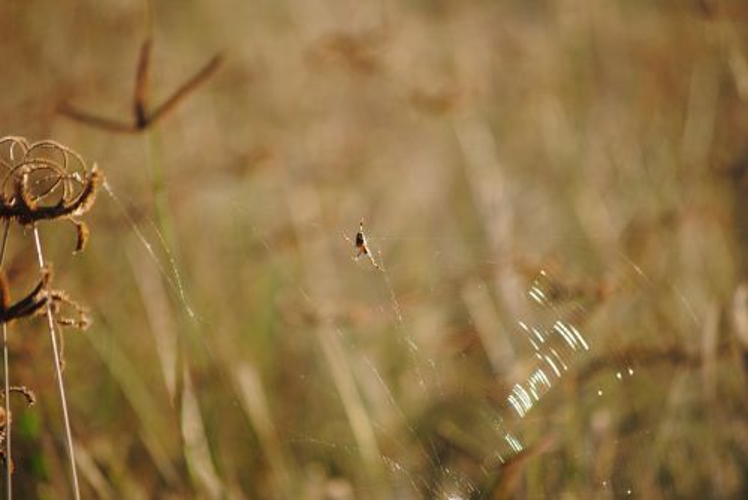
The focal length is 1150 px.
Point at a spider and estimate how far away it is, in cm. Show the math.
Pixel: (362, 246)
Edges: (359, 223), (377, 268)
Size in the image = sqrt((377 - 359)^2 + (268 - 223)^2) = 48 px
True size ≈ 1.9 cm
Depth = focal length * true size / size in the image = 1150 * 1.9 / 48 = 45.5 cm
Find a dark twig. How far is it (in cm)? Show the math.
Pixel: (142, 98)
Edges: (78, 122), (222, 62)
Size in the image = sqrt((222 - 78)^2 + (122 - 62)^2) = 156 px
True size ≈ 6.7 cm
Depth = focal length * true size / size in the image = 1150 * 6.7 / 156 = 49.4 cm
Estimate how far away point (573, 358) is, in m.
0.65
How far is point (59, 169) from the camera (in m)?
0.41
